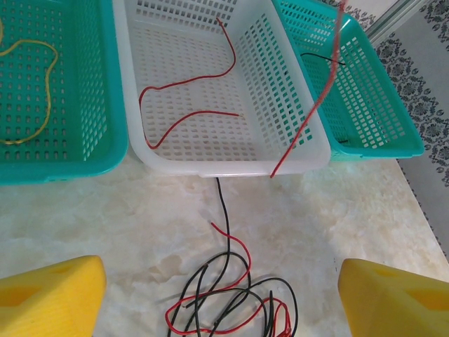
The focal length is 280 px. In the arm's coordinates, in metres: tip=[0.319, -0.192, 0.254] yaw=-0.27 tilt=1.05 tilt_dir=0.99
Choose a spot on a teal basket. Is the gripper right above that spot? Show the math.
Teal basket: at (83, 142)
Going straight down, the gripper lands at: (112, 306)
Offset right in the picture ≈ -0.068 m
Offset up in the picture ≈ 0.166 m
Picture right, in the arm's axes = (cos(yaw), sin(yaw)) = (cos(-0.27), sin(-0.27)) = (0.964, -0.267)
Picture up, in the arm's axes = (-sin(yaw), cos(yaw)) = (0.267, 0.964)
Move = offset right · picture right + offset up · picture up = -0.068 · (0.964, -0.267) + 0.166 · (0.267, 0.964) = (-0.021, 0.178) m
Goal = tip + move = (0.319, -0.192) + (-0.021, 0.178) = (0.298, -0.014) m
Distance to move = √((-0.021)² + 0.178²) = 0.179 m
Lined up (within 0.02 m)? 0.179 ≥ 0.02, so no
